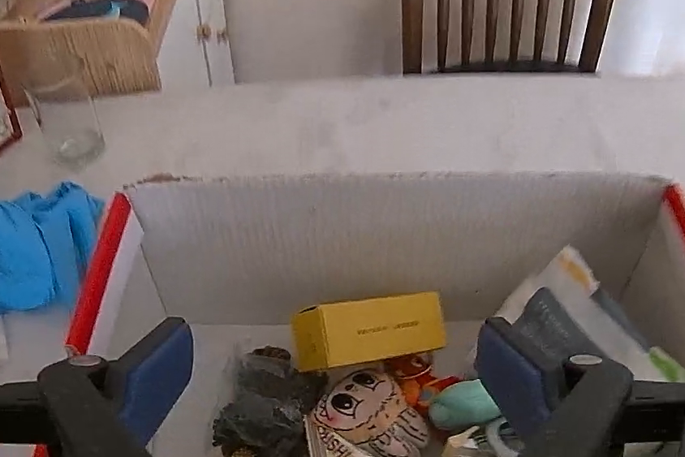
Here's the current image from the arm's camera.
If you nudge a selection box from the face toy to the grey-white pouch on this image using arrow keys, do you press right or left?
Right.
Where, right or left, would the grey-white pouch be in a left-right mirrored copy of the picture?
Left.
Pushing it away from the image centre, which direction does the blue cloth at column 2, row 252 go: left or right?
Left.
